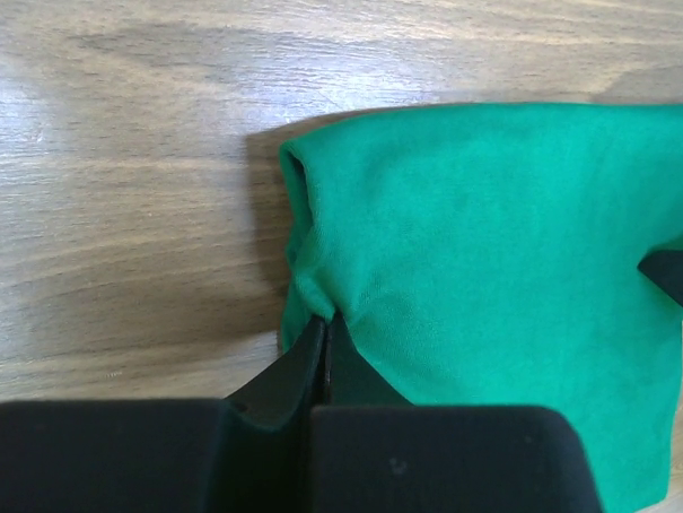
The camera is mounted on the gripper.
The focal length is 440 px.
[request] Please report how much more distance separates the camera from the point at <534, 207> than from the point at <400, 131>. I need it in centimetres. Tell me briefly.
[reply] The point at <534, 207> is 3.3 cm farther back.
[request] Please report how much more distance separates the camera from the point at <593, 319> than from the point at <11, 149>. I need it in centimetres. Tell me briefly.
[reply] The point at <593, 319> is 10.8 cm farther back.
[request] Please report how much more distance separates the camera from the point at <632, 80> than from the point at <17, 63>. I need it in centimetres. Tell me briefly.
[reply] The point at <632, 80> is 9.2 cm farther back.
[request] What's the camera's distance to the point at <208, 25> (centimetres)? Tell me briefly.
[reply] 11.9 cm, roughly.
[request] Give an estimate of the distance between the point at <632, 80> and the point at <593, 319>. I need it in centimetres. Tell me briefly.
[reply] My estimate is 11.2 cm.
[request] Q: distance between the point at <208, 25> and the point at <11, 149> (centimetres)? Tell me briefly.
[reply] I get 5.8 cm.
